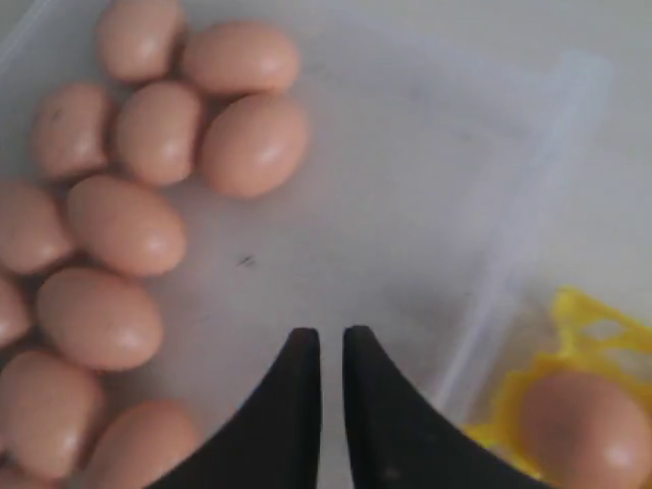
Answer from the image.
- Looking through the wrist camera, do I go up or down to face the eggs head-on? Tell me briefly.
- I'd say up.
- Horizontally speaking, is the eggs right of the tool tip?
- no
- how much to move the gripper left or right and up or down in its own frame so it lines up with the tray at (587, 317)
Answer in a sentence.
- Move the gripper 11.1 centimeters to the right and 3.9 centimeters down.
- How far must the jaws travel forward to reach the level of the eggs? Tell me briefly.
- I'd say 11.5 centimeters.
